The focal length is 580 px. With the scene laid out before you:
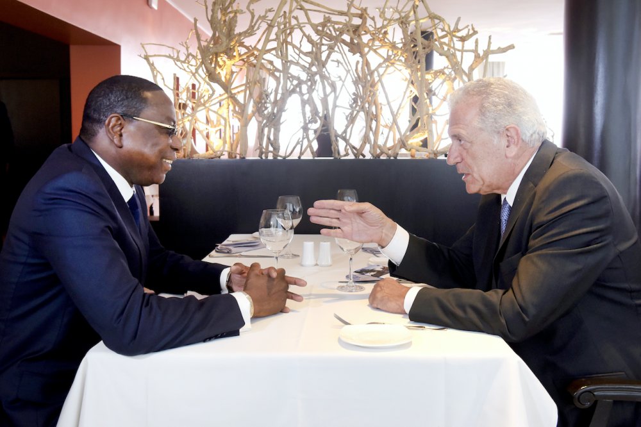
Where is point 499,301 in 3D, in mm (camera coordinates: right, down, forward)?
(450, 222, 1469)

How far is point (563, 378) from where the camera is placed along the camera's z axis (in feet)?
5.09

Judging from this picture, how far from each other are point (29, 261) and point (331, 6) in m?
8.05

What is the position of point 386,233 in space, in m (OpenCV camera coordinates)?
(0.22, 0.07, 1.96)

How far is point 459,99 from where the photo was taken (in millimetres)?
1806

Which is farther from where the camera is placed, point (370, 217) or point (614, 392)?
point (370, 217)

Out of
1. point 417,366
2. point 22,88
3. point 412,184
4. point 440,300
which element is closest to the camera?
point 417,366

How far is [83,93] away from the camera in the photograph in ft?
21.4

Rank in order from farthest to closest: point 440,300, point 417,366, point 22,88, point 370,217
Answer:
point 22,88
point 370,217
point 440,300
point 417,366

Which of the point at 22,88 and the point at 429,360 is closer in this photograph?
the point at 429,360

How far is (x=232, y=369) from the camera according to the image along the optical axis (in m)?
1.23

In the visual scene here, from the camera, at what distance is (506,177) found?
1.80 meters

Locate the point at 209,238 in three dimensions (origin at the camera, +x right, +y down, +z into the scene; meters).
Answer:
(-0.67, 0.15, 3.53)

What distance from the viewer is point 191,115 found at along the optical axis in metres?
3.49

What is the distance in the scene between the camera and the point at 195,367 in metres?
1.24

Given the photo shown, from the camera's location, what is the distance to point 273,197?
3.43m

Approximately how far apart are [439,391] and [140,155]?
1.02 meters

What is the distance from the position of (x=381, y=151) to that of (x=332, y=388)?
242 cm

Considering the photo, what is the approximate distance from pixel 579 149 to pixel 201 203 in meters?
2.42

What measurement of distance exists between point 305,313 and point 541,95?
50.0 feet

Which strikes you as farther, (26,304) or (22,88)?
(22,88)

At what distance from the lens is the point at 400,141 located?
344 cm

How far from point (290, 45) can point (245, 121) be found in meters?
0.52
